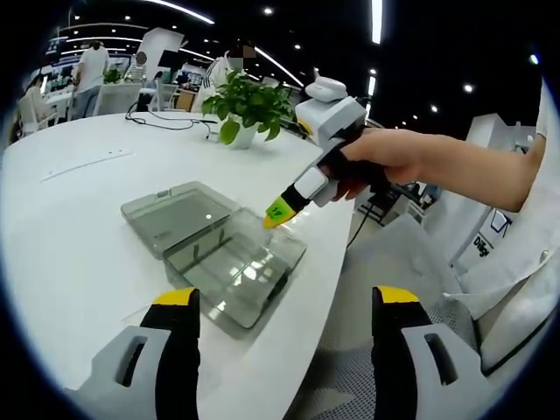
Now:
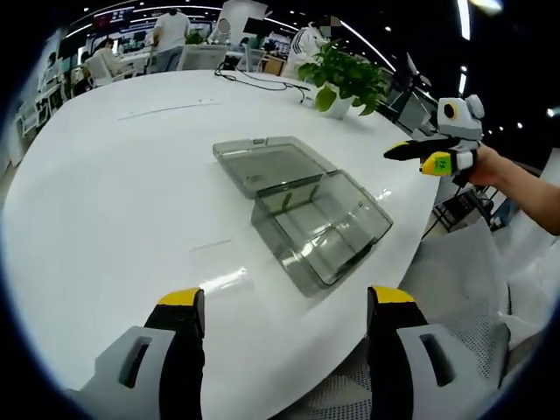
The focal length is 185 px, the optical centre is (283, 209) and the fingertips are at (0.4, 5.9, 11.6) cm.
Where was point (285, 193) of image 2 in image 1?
[192, 246]
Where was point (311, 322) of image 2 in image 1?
[250, 363]
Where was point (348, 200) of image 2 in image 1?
[257, 235]
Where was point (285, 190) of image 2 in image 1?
[191, 242]
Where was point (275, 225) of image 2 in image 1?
[185, 282]
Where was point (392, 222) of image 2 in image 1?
[306, 245]
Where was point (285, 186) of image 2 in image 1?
[191, 239]
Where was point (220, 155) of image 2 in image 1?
[127, 216]
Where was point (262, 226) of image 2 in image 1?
[178, 283]
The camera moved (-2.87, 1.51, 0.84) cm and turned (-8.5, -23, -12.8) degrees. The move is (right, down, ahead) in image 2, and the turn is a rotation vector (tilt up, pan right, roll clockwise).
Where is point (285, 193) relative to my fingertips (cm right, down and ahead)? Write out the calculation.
Match in image 1: (192, 246)
Lens distortion: too large to triangulate
Estimated depth ≈ 22.2 cm
Right of the camera = (x - centre x) × depth / focal length = (285 - 283) × 22.2 / 185 = 0.2 cm
Down from the camera = (y - centre y) × depth / focal length = (193 - 209) × 22.2 / 185 = -1.9 cm
Offset = (right, down, depth) - fingertips = (0.2, -1.9, 22.2) - (0.4, 5.9, 11.6) = (-0.2, -7.8, 10.6) cm
Between the fingers? no
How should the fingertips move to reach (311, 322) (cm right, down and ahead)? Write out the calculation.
Match in image 1: (250, 363)
Lens distortion: too large to triangulate
Estimated depth ≈ 15.8 cm
Right of the camera ≈ 2.8 cm
Down from the camera ≈ 11.3 cm
Offset = (right, down, depth) - fingertips = (2.8, 11.3, 15.8) - (0.4, 5.9, 11.6) = (2.4, 5.4, 4.2) cm
Between the fingers? no
